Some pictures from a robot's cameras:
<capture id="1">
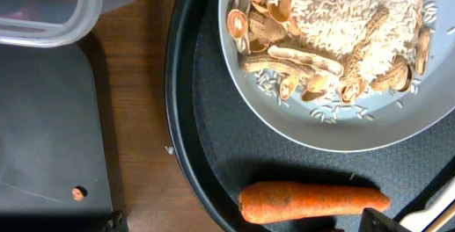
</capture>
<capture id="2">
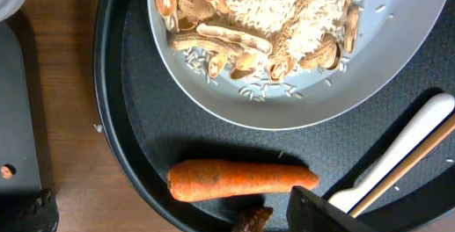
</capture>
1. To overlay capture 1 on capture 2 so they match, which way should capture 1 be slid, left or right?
left
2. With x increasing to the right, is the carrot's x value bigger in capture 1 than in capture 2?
yes
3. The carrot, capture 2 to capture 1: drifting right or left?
right
